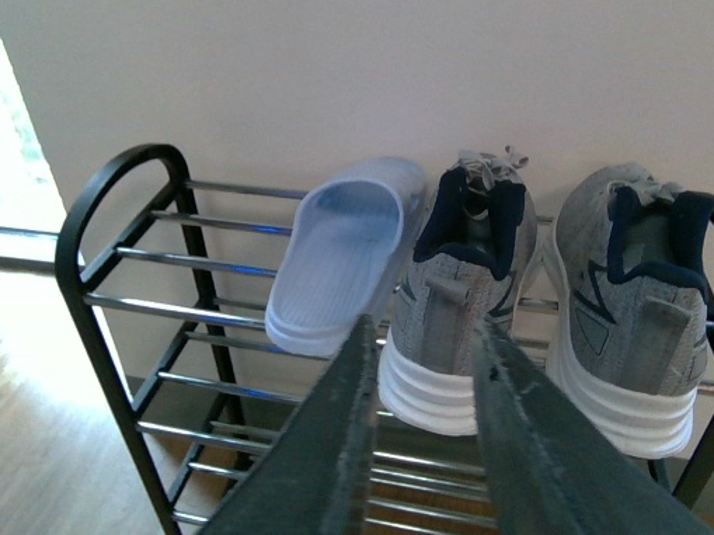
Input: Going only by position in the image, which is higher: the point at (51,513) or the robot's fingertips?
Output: the robot's fingertips
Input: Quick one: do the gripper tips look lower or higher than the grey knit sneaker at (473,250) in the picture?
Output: lower
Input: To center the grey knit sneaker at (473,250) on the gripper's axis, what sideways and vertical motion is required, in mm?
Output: 39mm right; 92mm down
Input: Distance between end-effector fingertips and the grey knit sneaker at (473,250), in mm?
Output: 186mm
